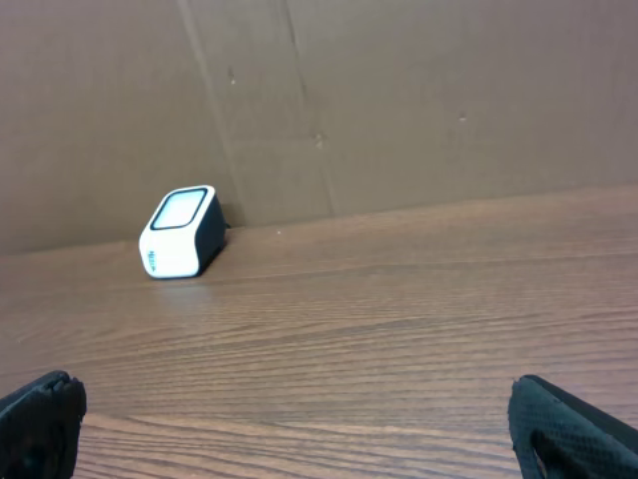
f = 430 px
foreground pick, the spot at (x=622, y=225) vs the spot at (x=322, y=105): the spot at (x=622, y=225)
the spot at (x=33, y=334) depth estimate: 531mm
viewer distance to the spot at (x=202, y=293): 531mm
viewer distance to the spot at (x=418, y=60): 534mm
camera-to-spot at (x=249, y=345) distance: 420mm
Euclidean the spot at (x=322, y=105)–the spot at (x=356, y=458): 444mm
the spot at (x=356, y=458) depth estimate: 287mm
